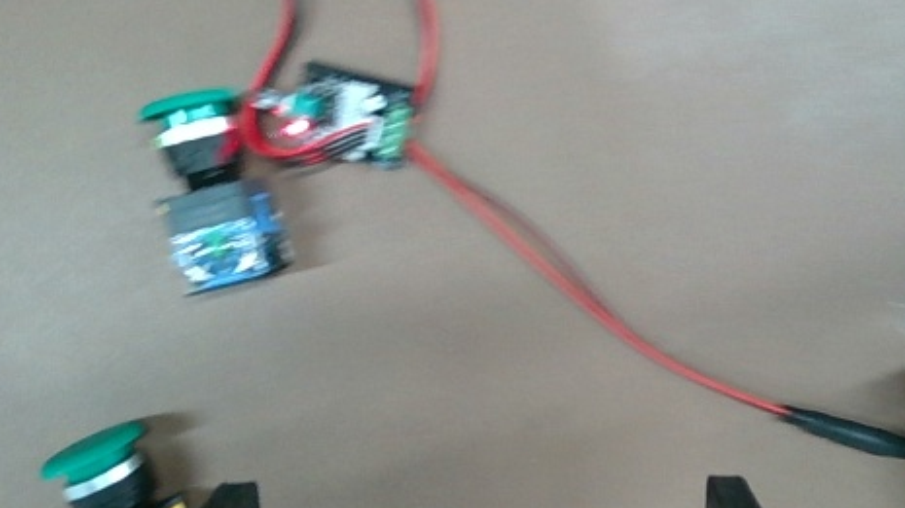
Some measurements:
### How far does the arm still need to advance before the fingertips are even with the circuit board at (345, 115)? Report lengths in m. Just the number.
0.149

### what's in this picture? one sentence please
a blurry view of a tan surface with two green-capped push buttons, a small circuit board with a red light on, and red wires, one pair running to a black connector.

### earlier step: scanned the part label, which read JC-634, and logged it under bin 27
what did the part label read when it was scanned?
it read JC-634

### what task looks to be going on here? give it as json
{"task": "handling or wiring electronic parts", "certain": false}

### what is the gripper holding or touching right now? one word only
nothing

